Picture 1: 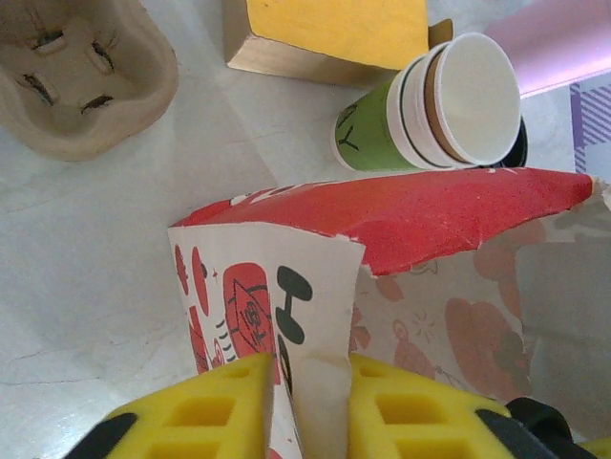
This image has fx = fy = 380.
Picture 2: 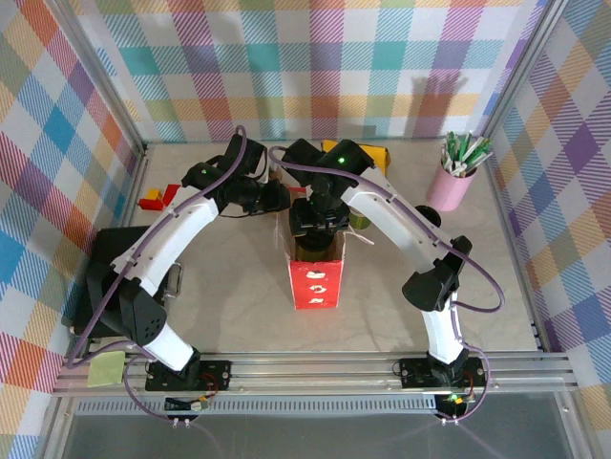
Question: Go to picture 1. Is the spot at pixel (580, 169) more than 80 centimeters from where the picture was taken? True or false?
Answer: false

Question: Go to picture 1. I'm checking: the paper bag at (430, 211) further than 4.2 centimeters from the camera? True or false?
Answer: true

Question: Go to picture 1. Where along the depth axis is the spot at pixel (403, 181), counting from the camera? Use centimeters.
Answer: About 9.8 centimeters from the camera.

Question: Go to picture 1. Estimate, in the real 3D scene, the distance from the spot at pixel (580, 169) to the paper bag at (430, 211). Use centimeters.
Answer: Around 71.3 centimeters.

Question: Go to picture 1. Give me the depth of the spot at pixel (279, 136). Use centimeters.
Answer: Close to 33.7 centimeters.

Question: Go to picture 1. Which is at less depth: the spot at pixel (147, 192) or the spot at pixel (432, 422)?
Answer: The spot at pixel (432, 422).

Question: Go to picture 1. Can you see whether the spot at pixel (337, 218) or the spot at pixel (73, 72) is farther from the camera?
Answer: The spot at pixel (73, 72).

